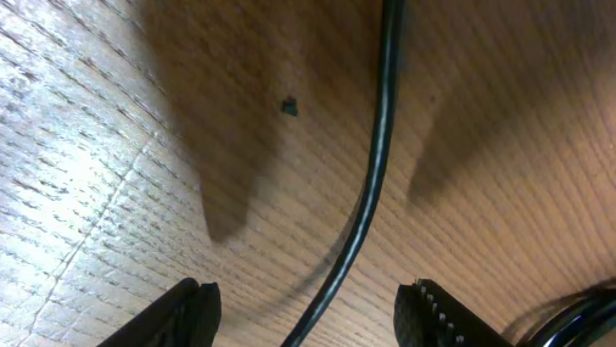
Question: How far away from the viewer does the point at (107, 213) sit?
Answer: approximately 9.4 cm

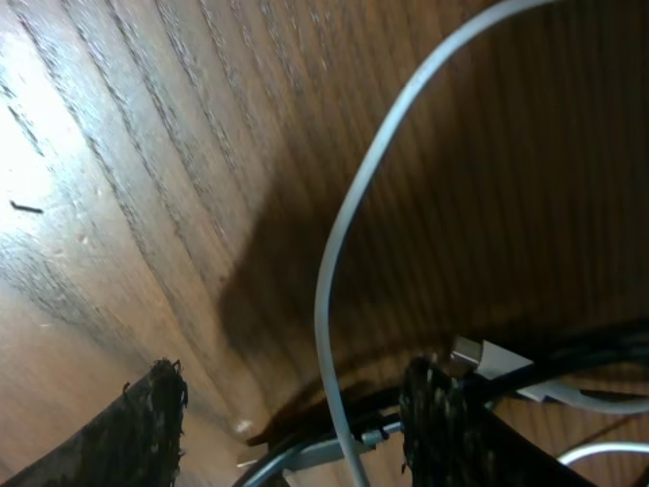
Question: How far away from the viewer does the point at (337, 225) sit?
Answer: approximately 10.4 cm

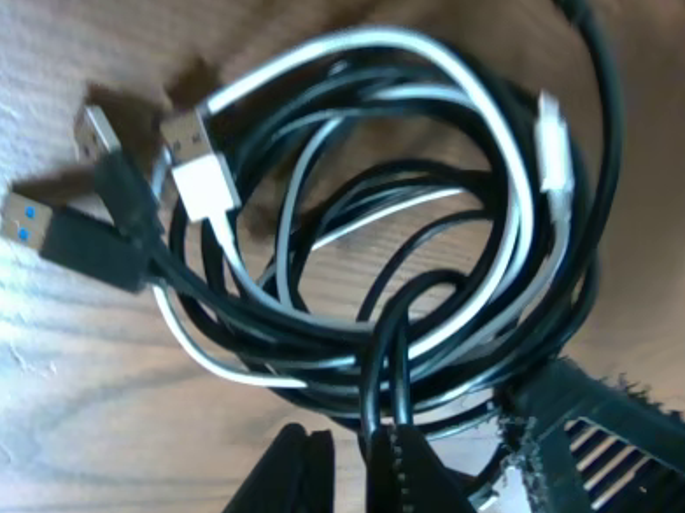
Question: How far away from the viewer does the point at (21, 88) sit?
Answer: approximately 13.6 cm

